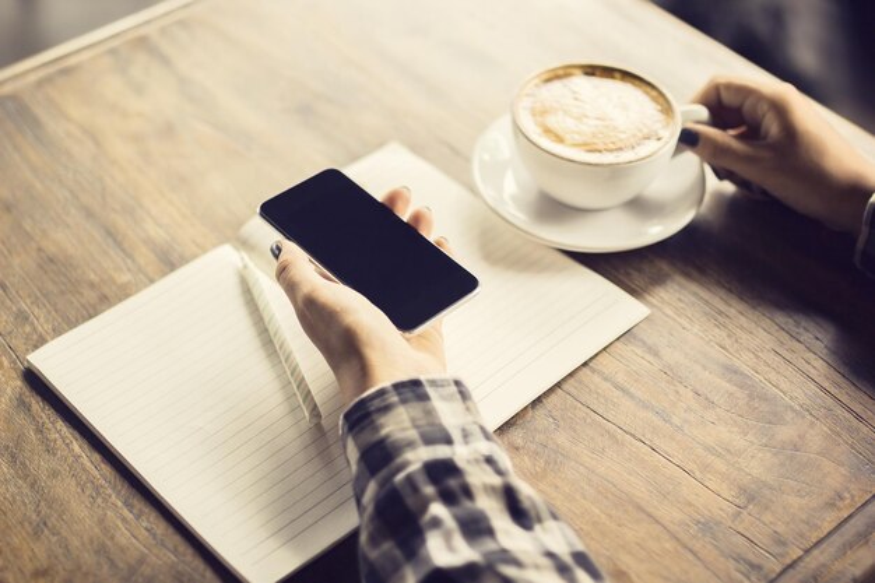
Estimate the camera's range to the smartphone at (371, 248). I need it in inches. 32.8 inches
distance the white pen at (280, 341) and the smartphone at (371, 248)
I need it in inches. 3.1 inches
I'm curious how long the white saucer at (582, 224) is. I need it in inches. 5.8 inches
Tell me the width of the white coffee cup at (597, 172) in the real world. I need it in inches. 3.7 inches
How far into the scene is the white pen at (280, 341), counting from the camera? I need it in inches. 32.7 inches
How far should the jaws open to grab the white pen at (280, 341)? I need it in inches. 0.3 inches
